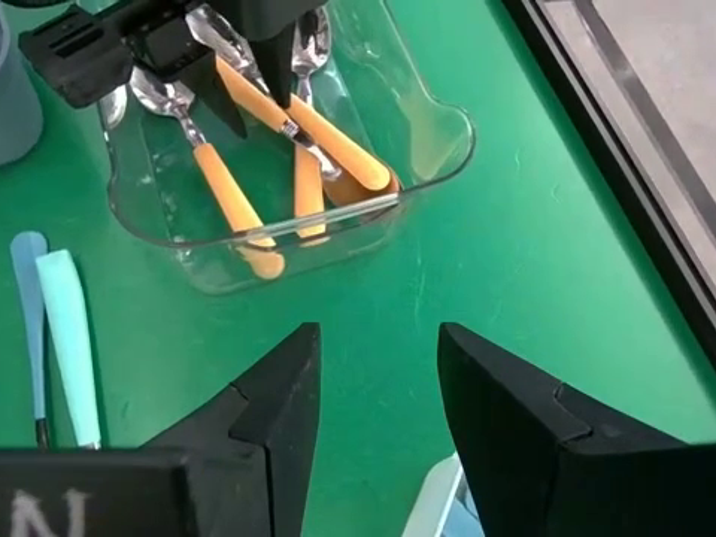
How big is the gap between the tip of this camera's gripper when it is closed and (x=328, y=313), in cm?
19.4

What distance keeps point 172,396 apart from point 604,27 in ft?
6.28

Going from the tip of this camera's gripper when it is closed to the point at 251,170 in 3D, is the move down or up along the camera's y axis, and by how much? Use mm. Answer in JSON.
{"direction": "up", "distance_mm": 83}

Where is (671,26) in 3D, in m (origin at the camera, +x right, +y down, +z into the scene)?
(1.112, -0.859, 1.731)

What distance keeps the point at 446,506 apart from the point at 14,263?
0.28 m

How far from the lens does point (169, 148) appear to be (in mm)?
321

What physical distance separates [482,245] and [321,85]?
166mm

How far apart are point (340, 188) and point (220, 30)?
129 millimetres

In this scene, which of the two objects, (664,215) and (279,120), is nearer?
(279,120)

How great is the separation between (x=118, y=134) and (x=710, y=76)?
2017 mm

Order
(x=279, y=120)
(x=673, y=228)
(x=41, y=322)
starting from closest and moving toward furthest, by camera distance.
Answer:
(x=41, y=322)
(x=279, y=120)
(x=673, y=228)

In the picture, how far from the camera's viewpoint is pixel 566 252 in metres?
0.35

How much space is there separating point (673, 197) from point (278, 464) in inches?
68.05

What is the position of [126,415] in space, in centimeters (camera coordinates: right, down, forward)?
(-12.7, 8.0, 26.1)

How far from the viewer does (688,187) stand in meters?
1.50

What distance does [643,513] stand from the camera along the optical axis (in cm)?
4.9

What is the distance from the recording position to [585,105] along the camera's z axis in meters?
0.38

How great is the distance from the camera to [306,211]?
303mm

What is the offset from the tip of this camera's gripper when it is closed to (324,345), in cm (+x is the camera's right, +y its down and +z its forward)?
(-2.8, 2.8, 18.4)

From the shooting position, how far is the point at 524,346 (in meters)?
0.32

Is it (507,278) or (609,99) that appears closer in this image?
(507,278)

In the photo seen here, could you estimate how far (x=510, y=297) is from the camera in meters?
0.33

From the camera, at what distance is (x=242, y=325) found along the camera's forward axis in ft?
0.95

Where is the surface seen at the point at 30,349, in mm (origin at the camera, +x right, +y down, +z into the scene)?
(-180, 45, 260)

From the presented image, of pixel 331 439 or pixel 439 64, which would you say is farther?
pixel 439 64

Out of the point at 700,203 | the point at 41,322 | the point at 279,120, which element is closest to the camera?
the point at 41,322

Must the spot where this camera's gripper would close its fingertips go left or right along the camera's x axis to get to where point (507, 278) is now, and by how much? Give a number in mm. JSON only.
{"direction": "right", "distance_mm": 93}
